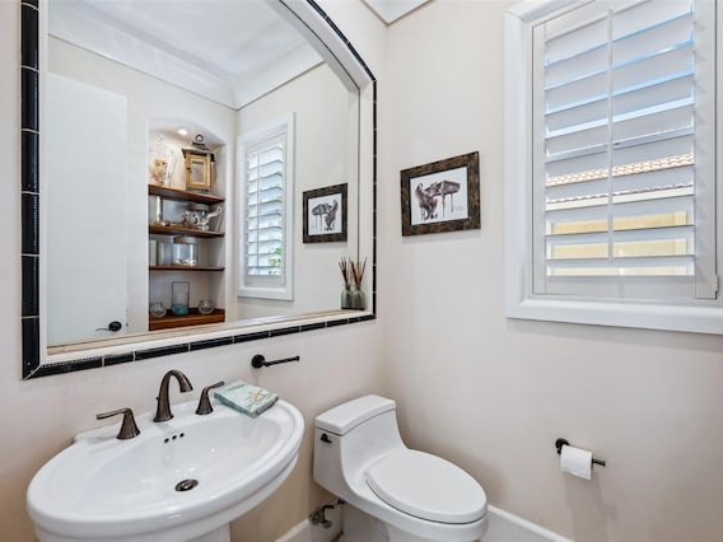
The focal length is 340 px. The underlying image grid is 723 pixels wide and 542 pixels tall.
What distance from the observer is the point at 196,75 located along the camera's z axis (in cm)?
171

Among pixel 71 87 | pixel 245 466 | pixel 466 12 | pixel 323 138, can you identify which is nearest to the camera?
pixel 245 466

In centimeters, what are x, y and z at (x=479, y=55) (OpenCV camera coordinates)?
(54, -98, 155)

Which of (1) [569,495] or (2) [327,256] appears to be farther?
(2) [327,256]

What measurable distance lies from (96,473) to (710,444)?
5.75 ft

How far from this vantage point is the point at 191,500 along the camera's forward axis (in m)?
0.69

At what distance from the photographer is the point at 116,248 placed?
1351 mm

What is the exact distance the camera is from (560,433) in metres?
1.34

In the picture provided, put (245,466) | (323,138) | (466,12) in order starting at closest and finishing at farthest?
(245,466), (466,12), (323,138)

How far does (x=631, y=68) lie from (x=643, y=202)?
1.57 feet

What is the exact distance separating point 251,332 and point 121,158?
87cm

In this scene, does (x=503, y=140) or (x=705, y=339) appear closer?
(x=705, y=339)

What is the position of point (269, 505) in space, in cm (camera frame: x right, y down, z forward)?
(-37, 93, 137)

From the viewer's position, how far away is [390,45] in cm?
191

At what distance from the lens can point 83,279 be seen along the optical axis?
4.03 ft

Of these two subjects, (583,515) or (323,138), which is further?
(323,138)

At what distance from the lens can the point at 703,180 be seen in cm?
108

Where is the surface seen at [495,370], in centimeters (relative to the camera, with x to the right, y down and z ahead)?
(60, 44, 151)

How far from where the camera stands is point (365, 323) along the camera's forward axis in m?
1.80

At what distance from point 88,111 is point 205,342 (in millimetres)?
977

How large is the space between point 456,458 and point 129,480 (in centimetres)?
134

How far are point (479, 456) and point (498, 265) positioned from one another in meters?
0.88

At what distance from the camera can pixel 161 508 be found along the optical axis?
660mm
